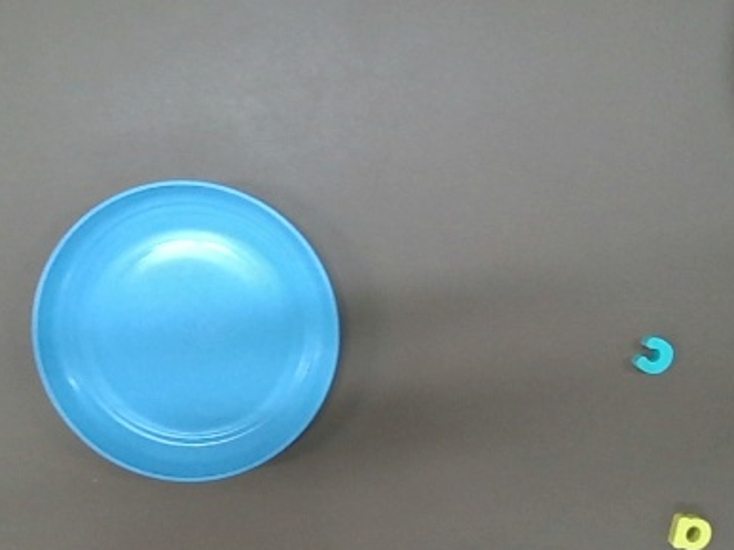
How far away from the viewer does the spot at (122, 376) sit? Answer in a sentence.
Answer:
The spot at (122, 376) has a depth from the camera of 18.9 in.
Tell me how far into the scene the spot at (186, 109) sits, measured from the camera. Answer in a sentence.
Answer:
The camera sees the spot at (186, 109) at a depth of 18.6 in.
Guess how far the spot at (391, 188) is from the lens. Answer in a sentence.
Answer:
The distance between the camera and the spot at (391, 188) comes out to 19.3 in.
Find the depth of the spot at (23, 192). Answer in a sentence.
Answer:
Along the camera's viewing axis, the spot at (23, 192) is 18.4 in out.
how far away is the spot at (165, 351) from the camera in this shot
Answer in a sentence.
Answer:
The depth at the spot at (165, 351) is 19.0 in.
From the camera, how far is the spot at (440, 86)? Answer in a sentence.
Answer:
The depth of the spot at (440, 86) is 19.1 in.
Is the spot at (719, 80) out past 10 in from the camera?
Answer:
Yes.
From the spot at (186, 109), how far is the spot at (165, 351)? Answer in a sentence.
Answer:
The Euclidean distance from the spot at (186, 109) to the spot at (165, 351) measures 6.3 in.
